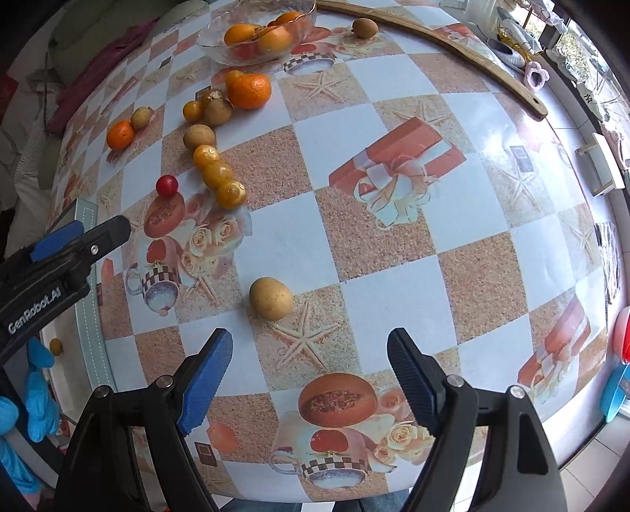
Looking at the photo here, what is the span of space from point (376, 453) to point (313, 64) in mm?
331

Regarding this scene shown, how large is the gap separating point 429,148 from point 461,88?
9.3 cm

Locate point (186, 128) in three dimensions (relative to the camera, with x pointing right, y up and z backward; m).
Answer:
(-0.122, 0.140, -0.189)

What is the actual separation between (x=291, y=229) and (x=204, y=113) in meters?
0.136

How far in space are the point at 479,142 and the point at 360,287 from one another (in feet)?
0.501

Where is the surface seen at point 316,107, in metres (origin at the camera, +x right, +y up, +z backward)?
(0.006, 0.130, -0.165)

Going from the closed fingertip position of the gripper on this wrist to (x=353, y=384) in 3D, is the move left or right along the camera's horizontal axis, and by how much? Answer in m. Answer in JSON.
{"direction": "right", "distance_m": 0.028}

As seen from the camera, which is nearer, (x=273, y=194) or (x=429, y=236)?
(x=429, y=236)

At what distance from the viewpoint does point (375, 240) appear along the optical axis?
150mm

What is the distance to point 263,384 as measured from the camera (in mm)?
156

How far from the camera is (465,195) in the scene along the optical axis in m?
0.139

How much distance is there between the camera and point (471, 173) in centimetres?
13.9

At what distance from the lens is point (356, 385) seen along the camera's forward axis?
0.144 metres

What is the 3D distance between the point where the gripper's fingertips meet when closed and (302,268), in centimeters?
4.7

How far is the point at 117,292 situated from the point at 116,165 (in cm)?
16.1

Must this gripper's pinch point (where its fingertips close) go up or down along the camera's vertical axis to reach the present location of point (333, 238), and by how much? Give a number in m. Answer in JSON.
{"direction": "up", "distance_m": 0.056}

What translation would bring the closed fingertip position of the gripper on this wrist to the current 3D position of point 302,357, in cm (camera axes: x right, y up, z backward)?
(-0.6, -2.2, -2.4)

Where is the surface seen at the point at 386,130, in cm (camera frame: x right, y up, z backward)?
(5.8, 10.3, -15.3)

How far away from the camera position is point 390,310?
14.5cm

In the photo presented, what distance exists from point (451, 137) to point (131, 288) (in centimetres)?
30.7

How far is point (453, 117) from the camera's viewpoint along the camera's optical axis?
143 millimetres

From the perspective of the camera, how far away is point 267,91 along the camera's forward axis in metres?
0.156

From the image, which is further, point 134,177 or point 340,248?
point 134,177

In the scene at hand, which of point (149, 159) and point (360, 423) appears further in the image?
point (149, 159)

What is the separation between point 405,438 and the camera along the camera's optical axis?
0.424ft
